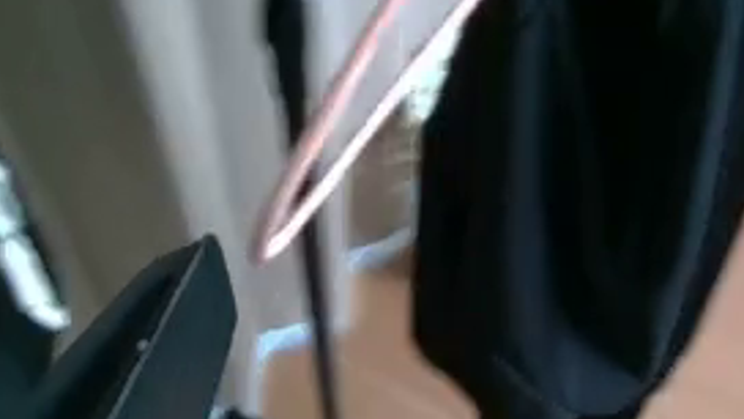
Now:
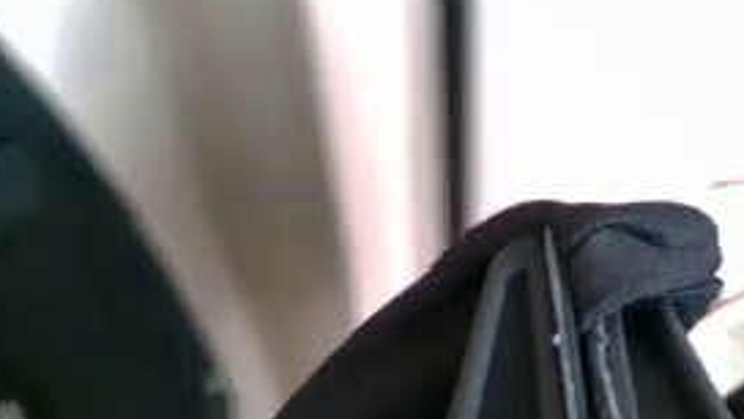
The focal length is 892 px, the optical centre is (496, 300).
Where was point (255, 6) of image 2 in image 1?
out of view
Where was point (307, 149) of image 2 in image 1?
out of view
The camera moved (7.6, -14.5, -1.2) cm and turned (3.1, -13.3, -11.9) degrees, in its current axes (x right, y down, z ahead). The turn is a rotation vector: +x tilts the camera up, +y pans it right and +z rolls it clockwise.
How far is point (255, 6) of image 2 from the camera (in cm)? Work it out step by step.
Same point in image 1: out of view, so can't triangulate
Estimated depth ≈ 58.6 cm
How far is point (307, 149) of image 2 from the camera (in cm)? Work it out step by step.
Same point in image 1: out of view, so can't triangulate
Estimated depth ≈ 70.7 cm
